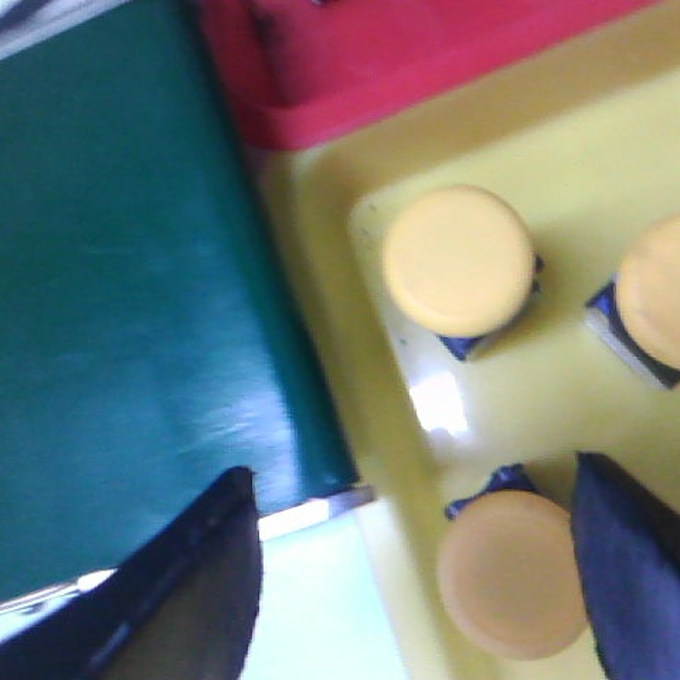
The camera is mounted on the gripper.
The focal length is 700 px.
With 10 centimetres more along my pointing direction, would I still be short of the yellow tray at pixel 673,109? Yes.
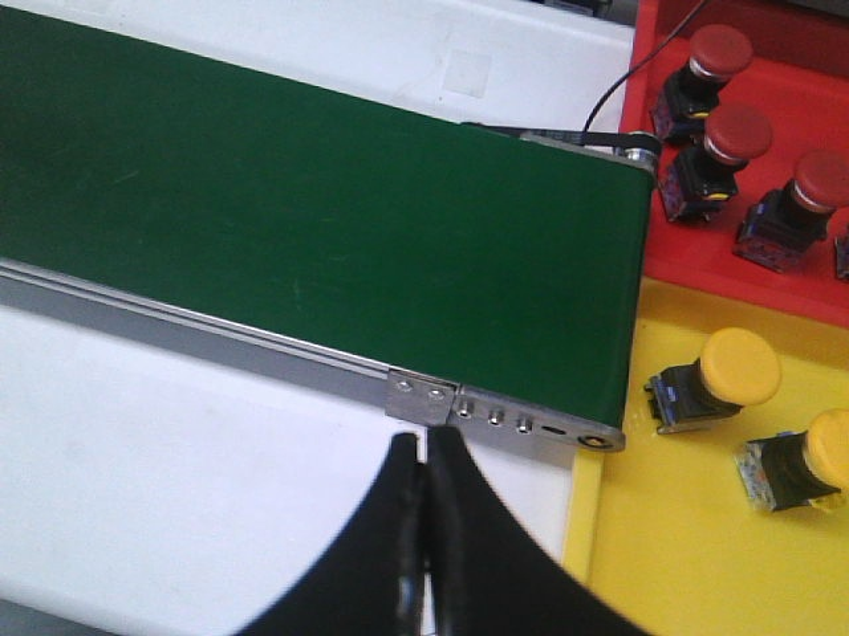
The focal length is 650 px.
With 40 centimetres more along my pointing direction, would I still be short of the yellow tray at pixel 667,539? No.
